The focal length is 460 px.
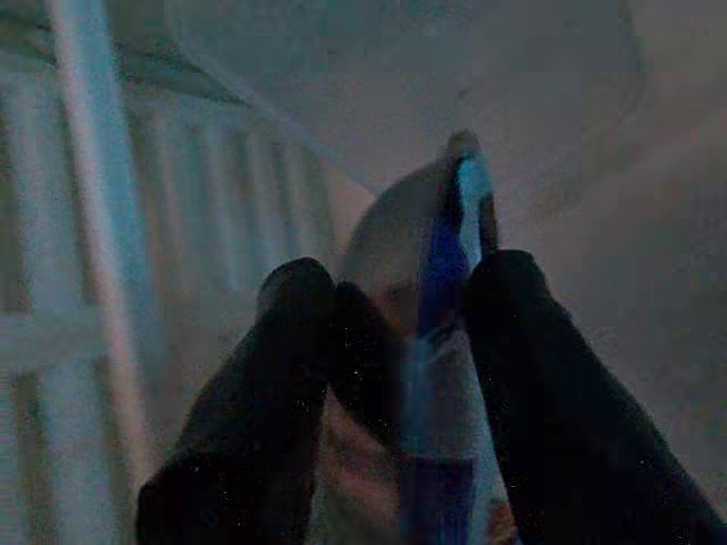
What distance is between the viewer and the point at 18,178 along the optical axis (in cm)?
18.8

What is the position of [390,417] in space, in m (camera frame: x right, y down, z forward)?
(0.005, 0.028, 0.083)

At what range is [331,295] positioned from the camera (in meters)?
0.09

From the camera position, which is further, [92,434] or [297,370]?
[92,434]

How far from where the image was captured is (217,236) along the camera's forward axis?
250 mm

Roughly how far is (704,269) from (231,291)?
22.6 centimetres

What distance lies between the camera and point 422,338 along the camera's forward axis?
81mm

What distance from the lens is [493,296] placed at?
0.09 meters

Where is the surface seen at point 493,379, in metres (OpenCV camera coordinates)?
(0.021, 0.018, 0.073)

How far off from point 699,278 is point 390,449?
181mm

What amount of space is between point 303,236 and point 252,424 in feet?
0.79

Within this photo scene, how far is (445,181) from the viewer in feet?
0.31

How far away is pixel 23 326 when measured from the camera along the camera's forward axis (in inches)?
7.07

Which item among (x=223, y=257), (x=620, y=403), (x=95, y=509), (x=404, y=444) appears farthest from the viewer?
(x=223, y=257)

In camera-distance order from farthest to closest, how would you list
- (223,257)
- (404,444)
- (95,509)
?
(223,257), (95,509), (404,444)

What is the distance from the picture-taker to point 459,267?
0.09 metres

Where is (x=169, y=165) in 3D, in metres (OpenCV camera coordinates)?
(-0.099, -0.052, 0.238)

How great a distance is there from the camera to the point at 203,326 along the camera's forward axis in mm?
235

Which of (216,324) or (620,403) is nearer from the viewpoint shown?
(620,403)

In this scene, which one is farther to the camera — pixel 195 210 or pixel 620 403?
pixel 195 210

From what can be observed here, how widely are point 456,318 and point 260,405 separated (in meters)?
0.04

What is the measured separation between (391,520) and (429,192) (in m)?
0.07

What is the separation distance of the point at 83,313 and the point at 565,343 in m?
0.20
